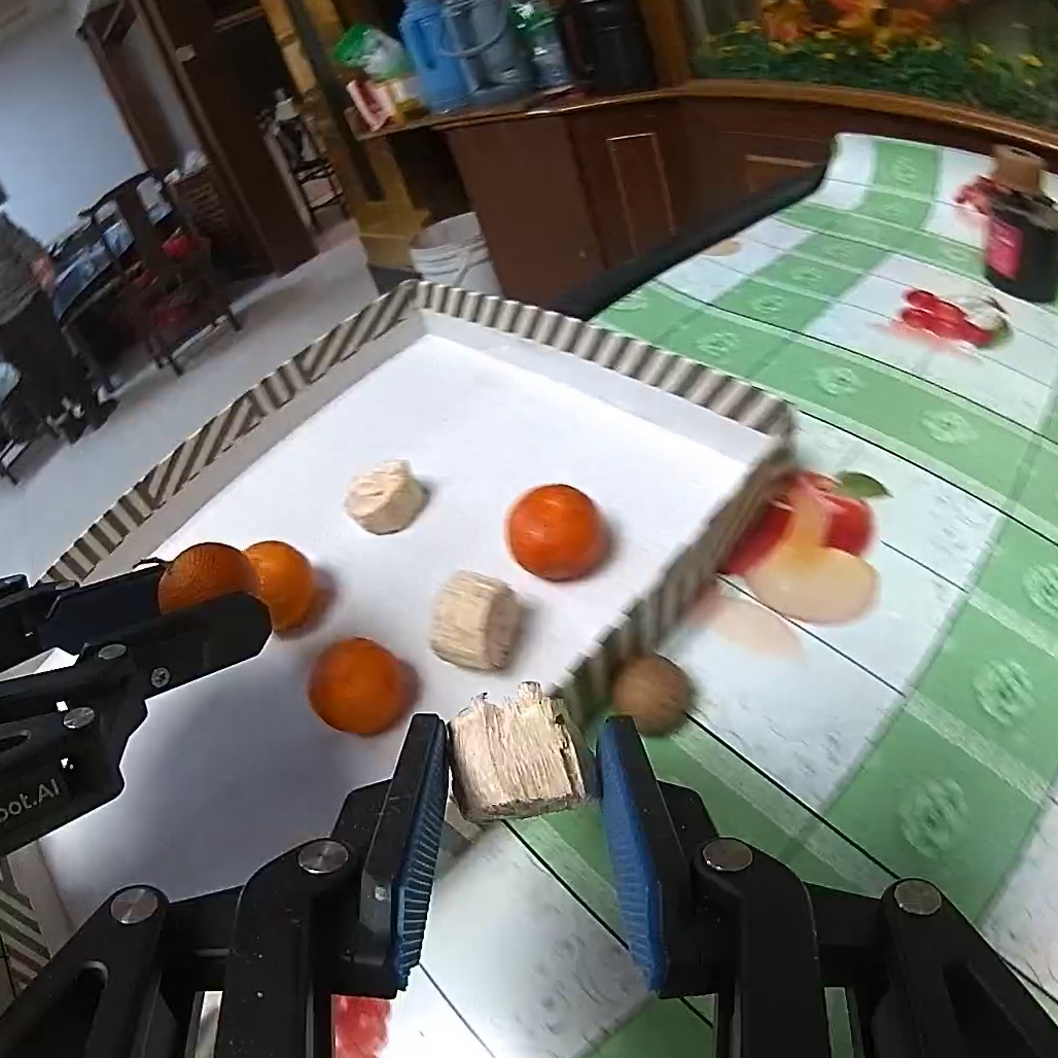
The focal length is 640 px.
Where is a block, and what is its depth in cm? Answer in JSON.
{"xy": [519, 761], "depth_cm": 11.1}
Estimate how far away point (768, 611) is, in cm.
19.7
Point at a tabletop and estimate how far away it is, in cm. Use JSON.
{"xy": [970, 627], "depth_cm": 16.8}
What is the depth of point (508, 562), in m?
0.233
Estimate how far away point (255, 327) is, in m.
2.691
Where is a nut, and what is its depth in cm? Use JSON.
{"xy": [653, 691], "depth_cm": 17.3}
